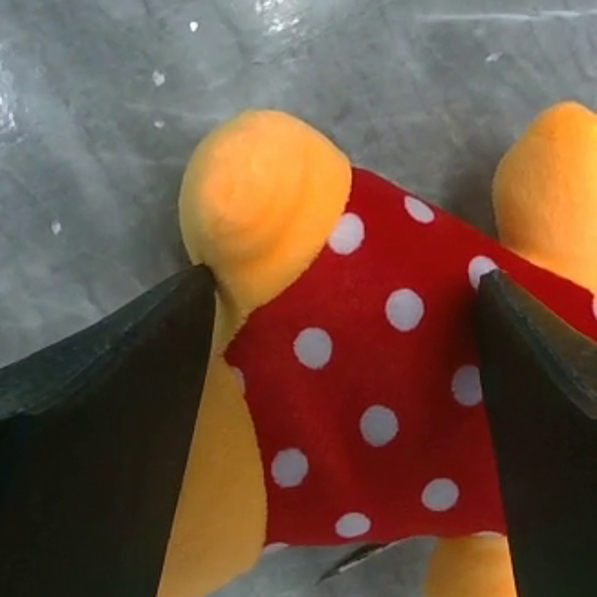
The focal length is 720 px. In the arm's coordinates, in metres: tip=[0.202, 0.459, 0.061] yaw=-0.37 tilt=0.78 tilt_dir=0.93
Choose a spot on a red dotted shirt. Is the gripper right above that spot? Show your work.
Red dotted shirt: at (358, 365)
Where the gripper would land: (339, 284)
Offset right in the image ≈ 0.003 m
Offset up in the image ≈ -0.015 m
Image right, in the arm's axes = (cos(yaw), sin(yaw)) = (cos(-0.37), sin(-0.37)) = (0.932, -0.362)
Image up, in the arm's axes = (-sin(yaw), cos(yaw)) = (0.362, 0.932)
Move = offset right × image right + offset up × image up = 0.003 × (0.932, -0.362) + (-0.015) × (0.362, 0.932) = (-0.003, -0.015) m
Target = tip + move = (0.202, 0.459) + (-0.003, -0.015) = (0.199, 0.444) m
Length of the move = √((-0.003)² + (-0.015)²) = 0.015 m
Lined up (within 0.02 m)? 0.015 < 0.02, so yes
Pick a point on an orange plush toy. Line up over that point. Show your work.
Orange plush toy: at (341, 423)
Where the gripper would land: (339, 284)
Offset right in the image ≈ -0.001 m
Offset up in the image ≈ -0.027 m
Image right, in the arm's axes = (cos(yaw), sin(yaw)) = (cos(-0.37), sin(-0.37)) = (0.932, -0.362)
Image up, in the arm's axes = (-sin(yaw), cos(yaw)) = (0.362, 0.932)
Move = offset right × image right + offset up × image up = -0.001 × (0.932, -0.362) + (-0.027) × (0.362, 0.932) = (-0.011, -0.025) m
Target = tip + move = (0.202, 0.459) + (-0.011, -0.025) = (0.191, 0.434) m
Length of the move = √((-0.011)² + (-0.025)²) = 0.027 m
Already lined up (within 0.02 m)? 0.027 ≥ 0.02, so no
